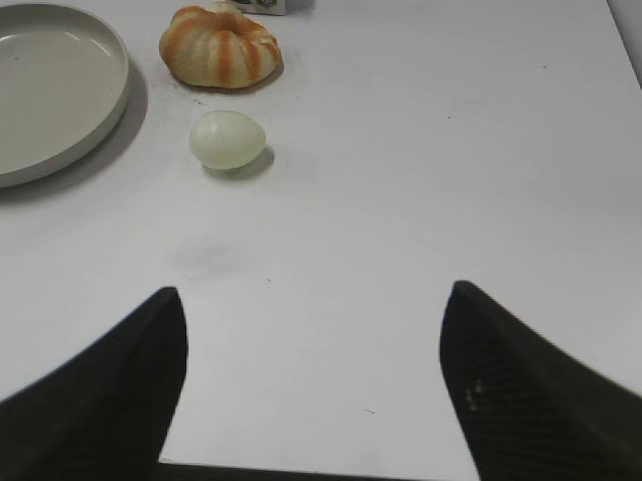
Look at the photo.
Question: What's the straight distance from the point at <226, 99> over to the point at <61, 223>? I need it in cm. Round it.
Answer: They're about 18 cm apart.

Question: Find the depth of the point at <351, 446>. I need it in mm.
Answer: Estimated at 304 mm.

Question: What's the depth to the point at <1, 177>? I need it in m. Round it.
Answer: Its depth is about 0.37 m.

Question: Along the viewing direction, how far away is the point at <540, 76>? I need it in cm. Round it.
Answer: It's 45 cm away.

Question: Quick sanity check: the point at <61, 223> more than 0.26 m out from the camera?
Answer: yes

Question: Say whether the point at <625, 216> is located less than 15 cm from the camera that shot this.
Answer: no

